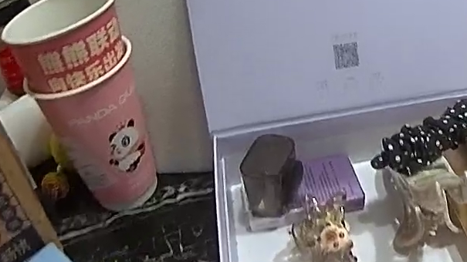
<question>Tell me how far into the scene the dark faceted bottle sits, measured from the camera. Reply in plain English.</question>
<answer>From the look of it, the dark faceted bottle is 32.6 centimeters from the camera.</answer>
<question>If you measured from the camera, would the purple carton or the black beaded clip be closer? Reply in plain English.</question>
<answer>In this photo, of the purple carton and the black beaded clip, the one closer to the camera is the black beaded clip.</answer>
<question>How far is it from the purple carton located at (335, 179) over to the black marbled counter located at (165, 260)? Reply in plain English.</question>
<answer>Between the purple carton and the black marbled counter, the distance is 14.8 centimeters.</answer>
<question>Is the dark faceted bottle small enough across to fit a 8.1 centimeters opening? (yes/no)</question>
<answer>yes</answer>
